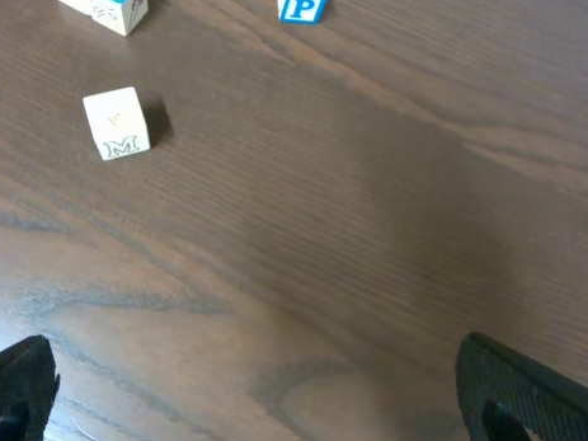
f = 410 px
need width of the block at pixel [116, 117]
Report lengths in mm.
Something like 31 millimetres.

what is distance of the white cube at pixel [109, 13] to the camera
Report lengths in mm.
That's 273 millimetres.

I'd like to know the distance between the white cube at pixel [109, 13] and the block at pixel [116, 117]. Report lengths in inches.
Approximately 3.4 inches.

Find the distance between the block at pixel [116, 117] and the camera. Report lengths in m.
0.239 metres or so.

